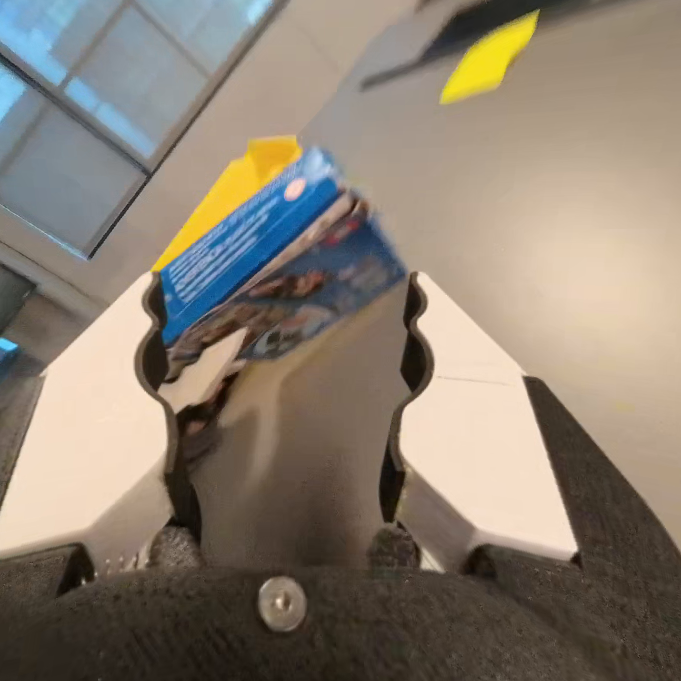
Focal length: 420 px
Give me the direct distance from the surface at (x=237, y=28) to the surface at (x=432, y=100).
Approx. 288.4 cm

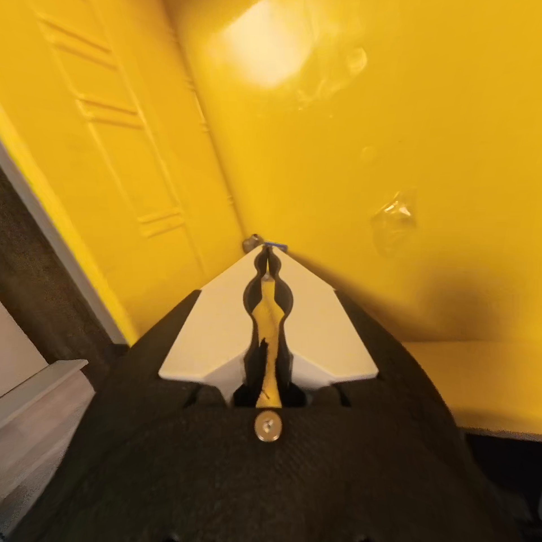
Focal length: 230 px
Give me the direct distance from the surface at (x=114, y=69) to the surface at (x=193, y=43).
Approx. 5.9 cm

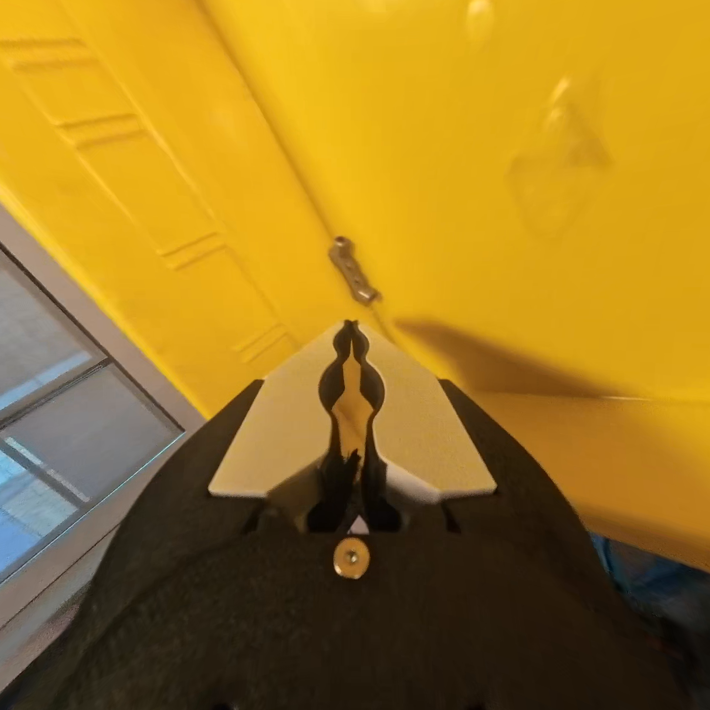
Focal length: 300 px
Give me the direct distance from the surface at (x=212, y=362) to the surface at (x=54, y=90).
Approx. 10.3 cm

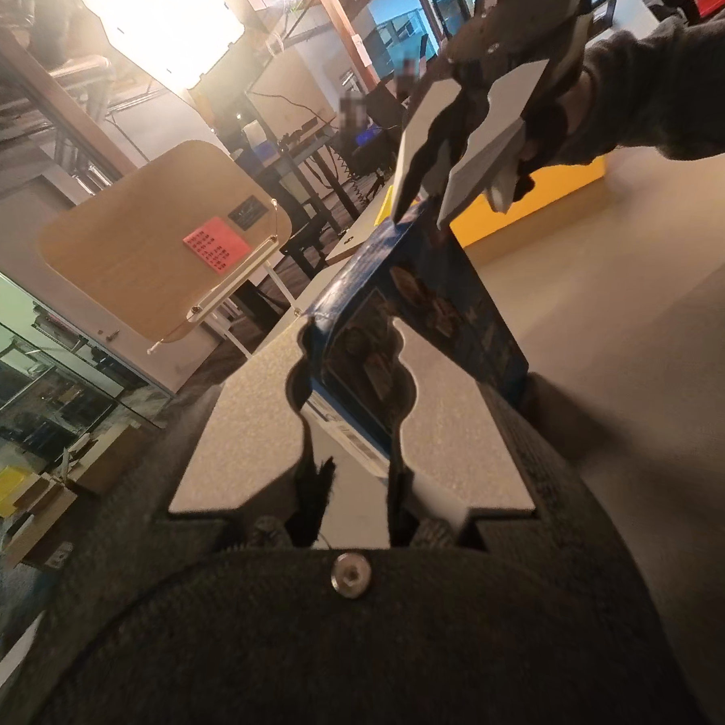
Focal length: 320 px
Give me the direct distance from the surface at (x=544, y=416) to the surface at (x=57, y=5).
Approx. 376.9 cm

